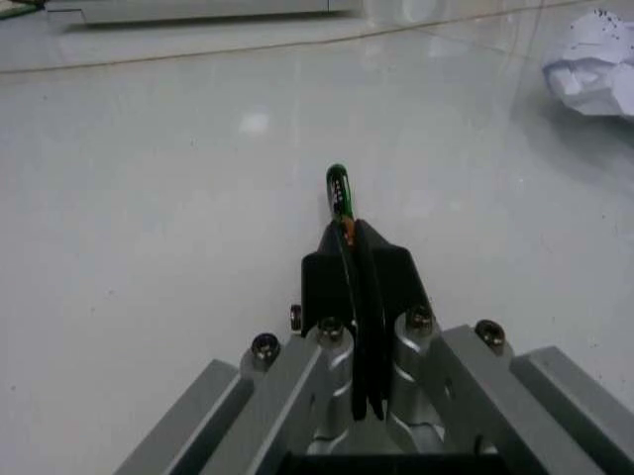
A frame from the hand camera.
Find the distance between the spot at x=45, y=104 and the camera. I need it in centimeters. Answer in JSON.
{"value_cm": 21.8}
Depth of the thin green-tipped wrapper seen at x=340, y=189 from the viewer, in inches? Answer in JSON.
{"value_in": 5.5}
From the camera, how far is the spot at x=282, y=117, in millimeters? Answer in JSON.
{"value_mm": 197}
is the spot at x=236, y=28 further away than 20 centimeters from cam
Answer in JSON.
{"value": true}
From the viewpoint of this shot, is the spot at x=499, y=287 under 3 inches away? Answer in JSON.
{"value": false}
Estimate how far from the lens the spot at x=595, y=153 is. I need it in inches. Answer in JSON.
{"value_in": 6.5}
